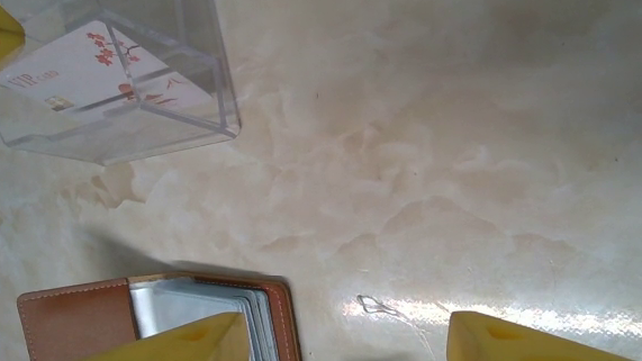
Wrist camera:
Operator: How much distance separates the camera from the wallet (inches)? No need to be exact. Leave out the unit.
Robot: 9
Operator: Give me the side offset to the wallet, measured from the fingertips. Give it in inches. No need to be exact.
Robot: 6 left
